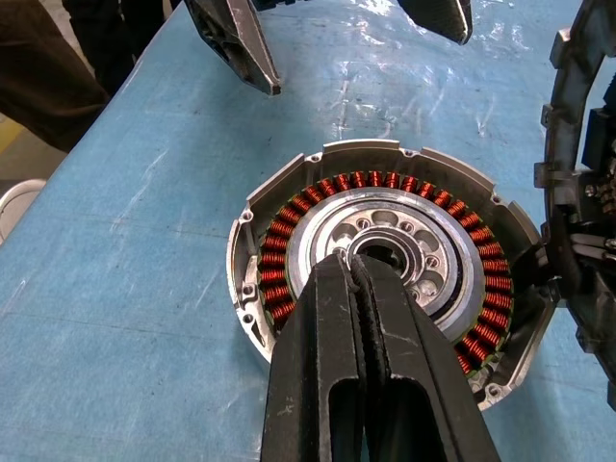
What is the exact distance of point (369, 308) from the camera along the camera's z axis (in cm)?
7.2

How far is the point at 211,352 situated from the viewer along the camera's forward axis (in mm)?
134

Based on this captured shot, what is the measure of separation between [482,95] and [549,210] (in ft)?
0.486

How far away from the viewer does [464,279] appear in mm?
112

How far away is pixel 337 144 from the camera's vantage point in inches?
5.41

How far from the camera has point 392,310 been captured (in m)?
0.070

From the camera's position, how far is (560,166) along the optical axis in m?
0.103

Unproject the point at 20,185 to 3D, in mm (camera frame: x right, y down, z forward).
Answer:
(-214, -36, 284)

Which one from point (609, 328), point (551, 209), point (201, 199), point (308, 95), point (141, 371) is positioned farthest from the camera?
point (308, 95)

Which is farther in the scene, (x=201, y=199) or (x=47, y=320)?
(x=201, y=199)

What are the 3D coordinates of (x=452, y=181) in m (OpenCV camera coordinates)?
(0.053, -0.018, 0.135)

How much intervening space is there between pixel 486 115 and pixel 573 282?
14.8 cm

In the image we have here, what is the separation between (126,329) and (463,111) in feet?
0.672

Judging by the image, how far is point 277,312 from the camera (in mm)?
112

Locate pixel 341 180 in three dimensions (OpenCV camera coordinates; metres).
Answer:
(0.014, -0.019, 0.137)

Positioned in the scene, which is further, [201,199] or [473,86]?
[473,86]

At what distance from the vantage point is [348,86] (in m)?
0.229

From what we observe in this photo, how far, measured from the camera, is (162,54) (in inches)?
9.87

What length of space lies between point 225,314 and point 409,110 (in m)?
0.154

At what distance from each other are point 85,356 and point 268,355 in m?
0.077

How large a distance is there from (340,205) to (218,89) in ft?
0.458

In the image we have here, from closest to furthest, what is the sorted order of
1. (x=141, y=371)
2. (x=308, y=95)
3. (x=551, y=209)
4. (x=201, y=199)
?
(x=551, y=209) → (x=141, y=371) → (x=201, y=199) → (x=308, y=95)

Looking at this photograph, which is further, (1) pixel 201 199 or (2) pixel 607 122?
(1) pixel 201 199
